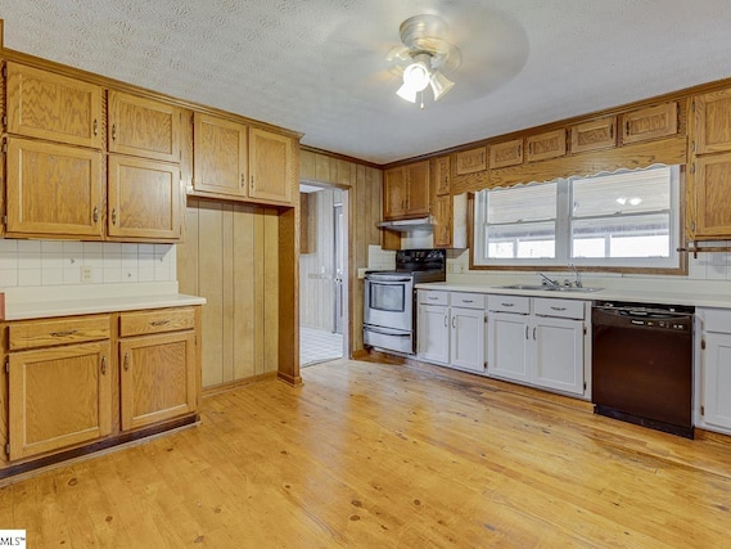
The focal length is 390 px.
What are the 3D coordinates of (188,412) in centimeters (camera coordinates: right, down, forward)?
(-125, 97, 283)

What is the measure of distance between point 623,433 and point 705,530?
1004 millimetres

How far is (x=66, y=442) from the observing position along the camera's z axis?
235 cm

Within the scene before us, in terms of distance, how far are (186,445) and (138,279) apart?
1.32m

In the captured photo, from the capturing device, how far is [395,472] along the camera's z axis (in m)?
2.22

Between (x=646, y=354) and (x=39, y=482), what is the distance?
3.82m

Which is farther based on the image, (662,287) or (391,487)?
(662,287)

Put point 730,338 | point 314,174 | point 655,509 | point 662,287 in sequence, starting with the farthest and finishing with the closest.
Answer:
point 314,174 > point 662,287 > point 730,338 > point 655,509

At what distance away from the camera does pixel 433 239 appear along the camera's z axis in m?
4.49

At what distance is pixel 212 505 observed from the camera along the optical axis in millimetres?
1957

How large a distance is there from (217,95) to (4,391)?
2253 millimetres

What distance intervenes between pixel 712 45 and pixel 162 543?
148 inches

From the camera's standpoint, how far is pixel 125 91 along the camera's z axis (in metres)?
2.75

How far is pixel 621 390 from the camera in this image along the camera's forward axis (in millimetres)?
2851

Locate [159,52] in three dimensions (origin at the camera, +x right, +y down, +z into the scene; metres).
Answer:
(-1.20, -1.30, 2.35)

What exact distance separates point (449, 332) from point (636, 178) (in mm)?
2151

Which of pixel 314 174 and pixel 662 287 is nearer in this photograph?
pixel 662 287

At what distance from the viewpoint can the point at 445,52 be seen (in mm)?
2178

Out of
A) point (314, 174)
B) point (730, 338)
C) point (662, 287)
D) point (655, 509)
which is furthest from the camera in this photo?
point (314, 174)

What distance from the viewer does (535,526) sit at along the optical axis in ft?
5.75

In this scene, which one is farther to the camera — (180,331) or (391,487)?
(180,331)

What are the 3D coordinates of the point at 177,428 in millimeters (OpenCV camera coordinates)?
(-1316, 1085, 2821)

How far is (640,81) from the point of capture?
2.63 m
